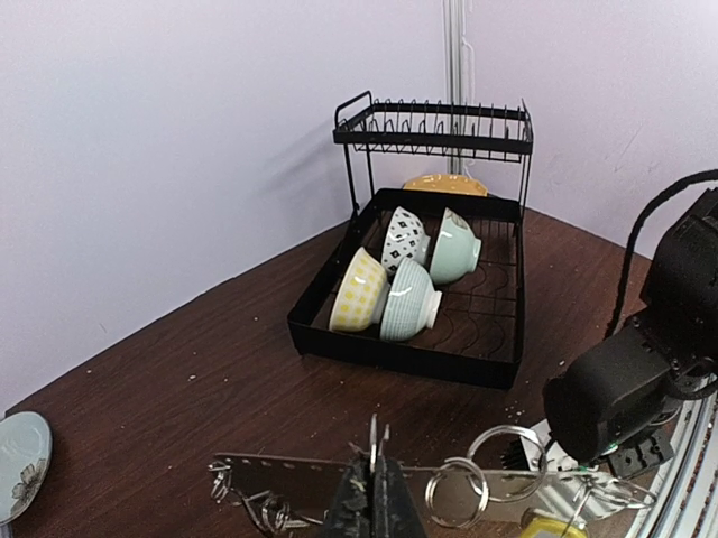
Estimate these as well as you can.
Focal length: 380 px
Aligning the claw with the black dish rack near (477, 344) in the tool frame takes 13.6 cm to the right and 19.4 cm down.
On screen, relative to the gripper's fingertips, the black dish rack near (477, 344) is higher.
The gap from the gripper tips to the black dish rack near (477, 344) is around 41.6 cm.
